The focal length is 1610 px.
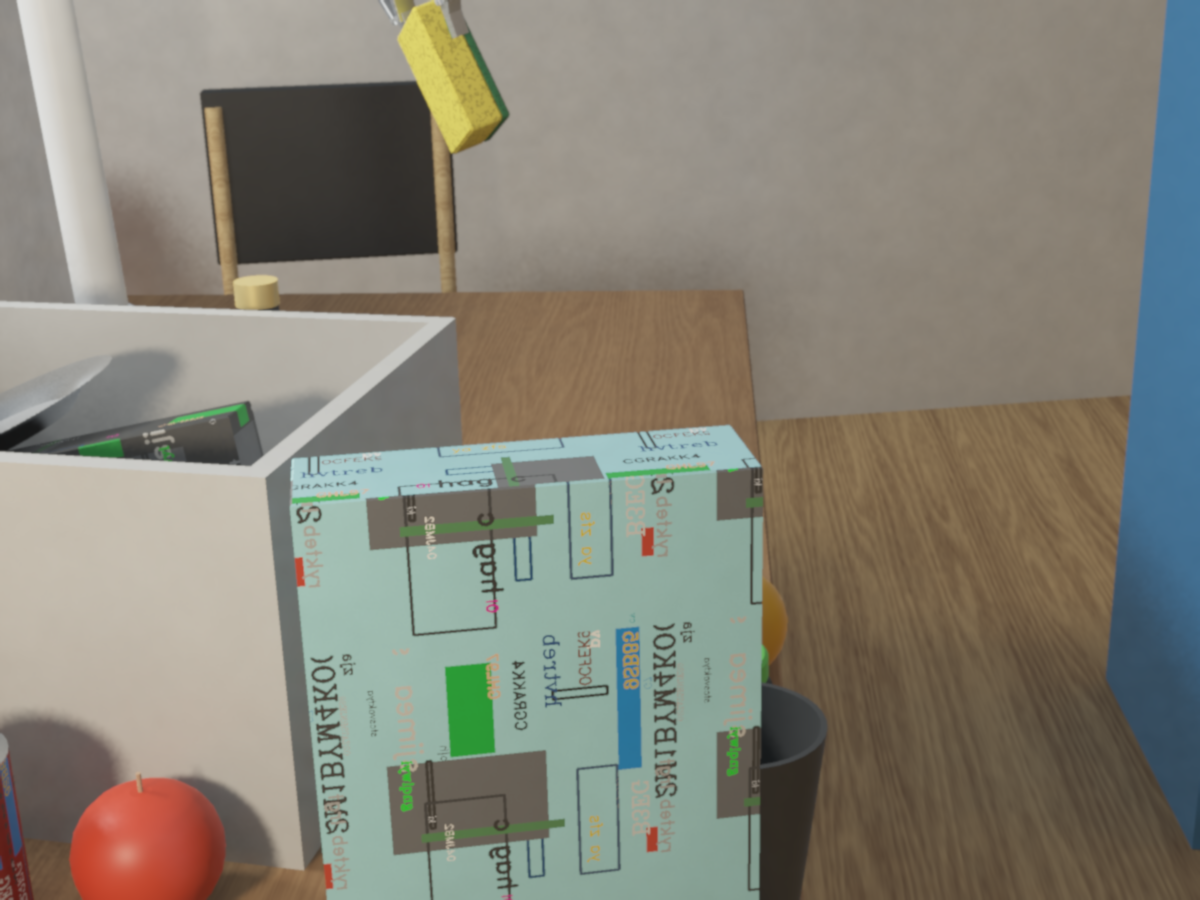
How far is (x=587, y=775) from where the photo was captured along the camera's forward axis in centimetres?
64.7

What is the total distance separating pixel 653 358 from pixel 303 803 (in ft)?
3.144

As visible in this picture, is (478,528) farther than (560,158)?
No

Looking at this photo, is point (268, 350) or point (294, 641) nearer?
point (294, 641)

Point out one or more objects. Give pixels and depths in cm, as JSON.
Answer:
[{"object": "sponge", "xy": [452, 79], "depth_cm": 117.4}]

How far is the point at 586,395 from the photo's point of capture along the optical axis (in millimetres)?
1612

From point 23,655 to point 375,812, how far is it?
295 mm

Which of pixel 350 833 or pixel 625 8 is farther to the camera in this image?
pixel 625 8

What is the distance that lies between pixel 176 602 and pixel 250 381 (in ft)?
0.986

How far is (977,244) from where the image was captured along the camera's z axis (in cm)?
359.6

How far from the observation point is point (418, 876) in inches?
25.57

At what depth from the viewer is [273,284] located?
110.6 centimetres

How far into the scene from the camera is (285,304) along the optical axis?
1.993 meters

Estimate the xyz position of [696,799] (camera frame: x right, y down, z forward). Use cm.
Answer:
(4.0, 14.3, 65.9)

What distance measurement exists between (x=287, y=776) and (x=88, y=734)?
11.2 cm

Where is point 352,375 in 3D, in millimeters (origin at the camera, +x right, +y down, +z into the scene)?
(-163, -49, 1062)

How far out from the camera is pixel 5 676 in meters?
0.846

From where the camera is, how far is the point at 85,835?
0.778 m
